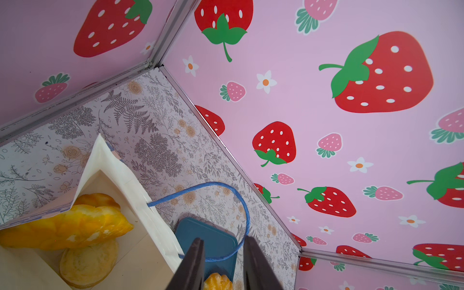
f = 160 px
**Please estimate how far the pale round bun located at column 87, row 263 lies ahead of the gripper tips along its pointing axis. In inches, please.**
5 in

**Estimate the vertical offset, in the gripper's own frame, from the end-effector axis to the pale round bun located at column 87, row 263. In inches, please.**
9 in down

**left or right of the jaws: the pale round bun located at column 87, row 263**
Left

